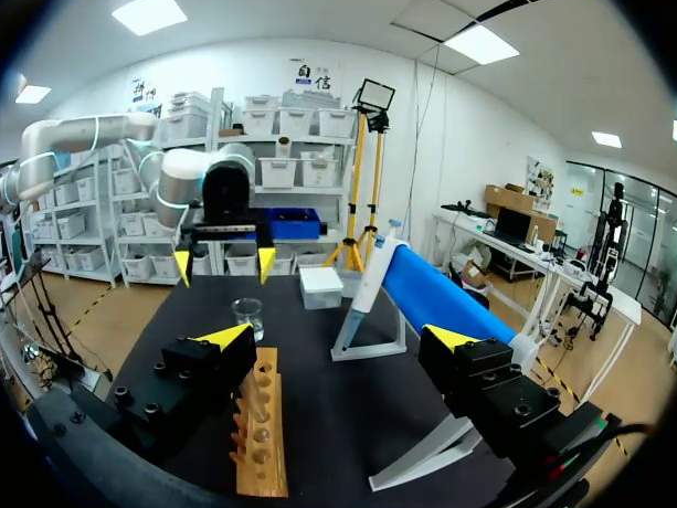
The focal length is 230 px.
1. In terms of depth, which comes first from the camera: the spot at pixel [480, 275] or the spot at pixel [512, 250]?
A: the spot at pixel [512, 250] B: the spot at pixel [480, 275]
A: the spot at pixel [512, 250]
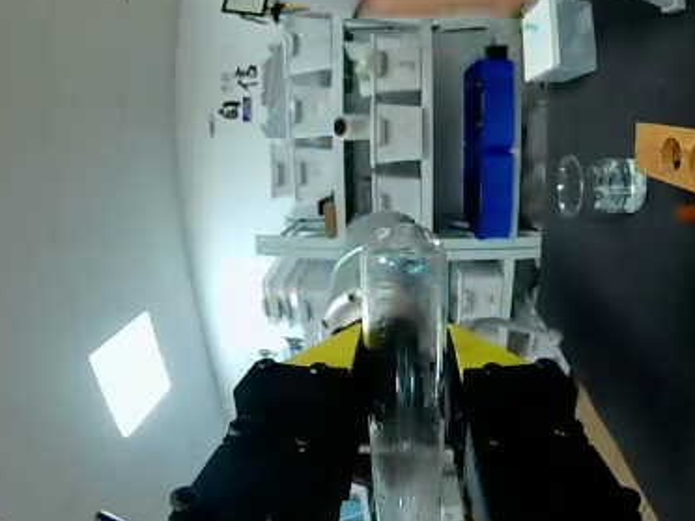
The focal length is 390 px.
2. In terms of depth, which comes first from the camera: the spot at pixel [170, 126] or the spot at pixel [458, 90]?
A: the spot at pixel [458, 90] B: the spot at pixel [170, 126]
A: the spot at pixel [458, 90]
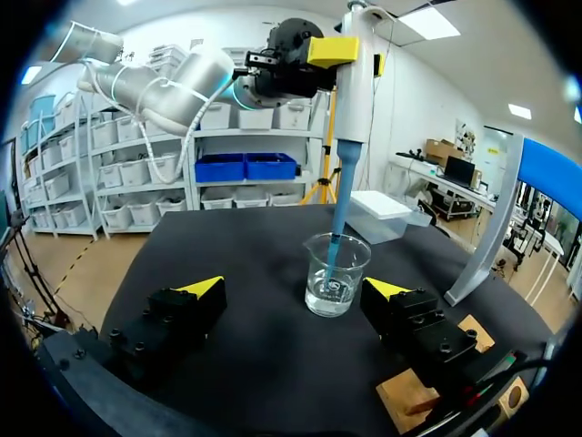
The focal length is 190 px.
3. In terms of depth, which comes first from the camera: the spot at pixel [217, 137] or the spot at pixel [167, 116]?
A: the spot at pixel [217, 137] B: the spot at pixel [167, 116]
B: the spot at pixel [167, 116]
